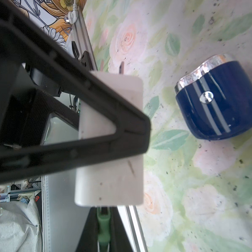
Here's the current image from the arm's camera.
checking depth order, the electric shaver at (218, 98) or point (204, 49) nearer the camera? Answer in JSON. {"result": "electric shaver at (218, 98)"}
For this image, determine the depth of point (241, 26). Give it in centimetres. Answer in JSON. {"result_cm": 16.0}
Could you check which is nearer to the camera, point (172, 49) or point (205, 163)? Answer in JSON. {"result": "point (205, 163)"}
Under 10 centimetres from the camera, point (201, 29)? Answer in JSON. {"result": false}
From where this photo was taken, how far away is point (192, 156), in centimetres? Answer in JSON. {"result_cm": 17.4}
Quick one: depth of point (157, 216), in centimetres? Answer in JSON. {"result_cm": 19.4}
